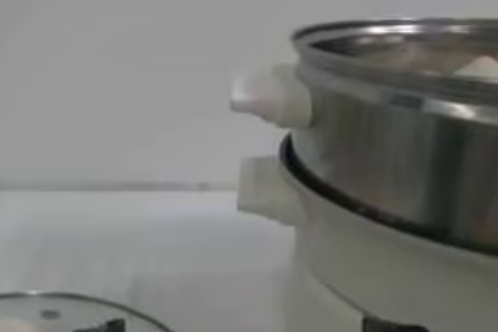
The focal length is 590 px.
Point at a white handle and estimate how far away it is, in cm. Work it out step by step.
Location: (267, 94)
Opposite edges: (231, 96), (309, 96)
Span in the image = 309 - 231 = 78 px
Actual span ≈ 4.3 cm
Distance = focal length · actual span / span in the image = 590 · 4.3 / 78 = 32.5 cm
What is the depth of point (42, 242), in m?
0.588
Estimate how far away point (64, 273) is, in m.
0.534
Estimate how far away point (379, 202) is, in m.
0.284
